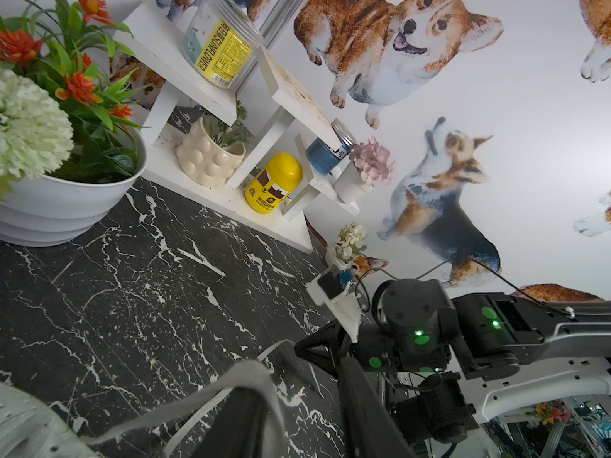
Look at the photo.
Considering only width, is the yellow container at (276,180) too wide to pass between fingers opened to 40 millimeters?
yes
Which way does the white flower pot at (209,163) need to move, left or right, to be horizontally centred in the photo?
right
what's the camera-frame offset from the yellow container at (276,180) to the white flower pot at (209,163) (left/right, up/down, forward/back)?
105 millimeters to the left / 17 millimeters up / 65 millimeters back
